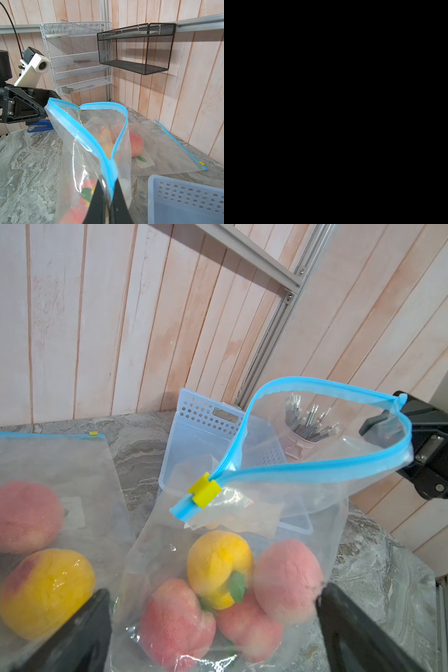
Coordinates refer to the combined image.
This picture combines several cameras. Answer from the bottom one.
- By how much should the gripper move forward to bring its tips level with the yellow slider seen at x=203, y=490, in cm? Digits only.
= 7
